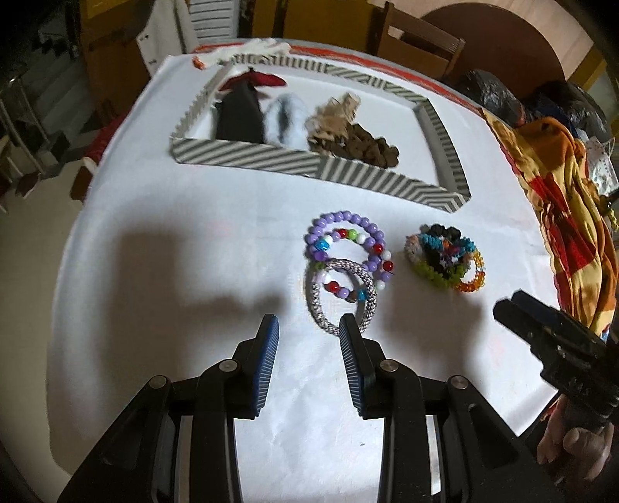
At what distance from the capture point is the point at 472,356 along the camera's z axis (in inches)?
7.78

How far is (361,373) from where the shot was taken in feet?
0.244

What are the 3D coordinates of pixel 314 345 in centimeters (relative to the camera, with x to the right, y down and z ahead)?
(0.3, 6.6, 17.6)

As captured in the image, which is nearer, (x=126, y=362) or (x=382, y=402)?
(x=382, y=402)

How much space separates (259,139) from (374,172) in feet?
0.375

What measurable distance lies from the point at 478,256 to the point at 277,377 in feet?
0.848

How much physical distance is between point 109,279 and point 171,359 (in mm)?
94

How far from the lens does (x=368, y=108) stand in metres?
0.298

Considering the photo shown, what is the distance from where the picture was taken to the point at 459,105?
1.395 ft

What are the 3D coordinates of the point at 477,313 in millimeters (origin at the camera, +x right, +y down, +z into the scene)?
(190, 61, 217)

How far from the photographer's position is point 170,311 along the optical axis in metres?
0.162

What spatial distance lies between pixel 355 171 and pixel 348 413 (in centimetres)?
21.2

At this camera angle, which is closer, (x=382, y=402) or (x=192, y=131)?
(x=382, y=402)

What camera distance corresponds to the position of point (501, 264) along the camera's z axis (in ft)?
0.830

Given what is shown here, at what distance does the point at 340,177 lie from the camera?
8.73 inches

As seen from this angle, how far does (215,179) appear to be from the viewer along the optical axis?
0.208 metres

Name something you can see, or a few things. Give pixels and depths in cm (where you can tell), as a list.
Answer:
- silver woven bangle [340, 298]
- multicolour bead bracelet [350, 237]
- orange bead bracelet [473, 276]
- orange-red patterned cloth [556, 201]
- striped shallow box [247, 156]: 20.1 cm

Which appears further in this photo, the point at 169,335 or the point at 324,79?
the point at 324,79
